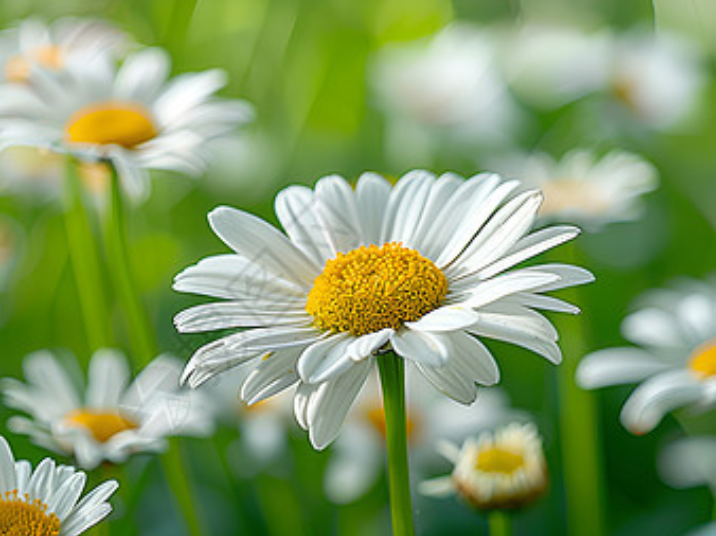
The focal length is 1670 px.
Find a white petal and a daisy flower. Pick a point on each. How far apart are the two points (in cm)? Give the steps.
White petal: pixel (617, 367), depth ~ 30.9 cm
Daisy flower: pixel (373, 287), depth ~ 26.1 cm
Difference across the image ~ 5.1 cm
Depth difference = 30.9 - 26.1 = 4.8 cm
Distance = sqrt(difference across the image**2 + depth difference**2) = sqrt(5.1**2 + 4.8**2) = 7.0 cm
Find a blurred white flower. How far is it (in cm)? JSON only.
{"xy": [117, 115], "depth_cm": 32.4}
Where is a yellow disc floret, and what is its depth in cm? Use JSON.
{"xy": [376, 289], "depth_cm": 26.1}
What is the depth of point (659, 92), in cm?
46.2
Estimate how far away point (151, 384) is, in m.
0.31
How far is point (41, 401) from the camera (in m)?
0.31
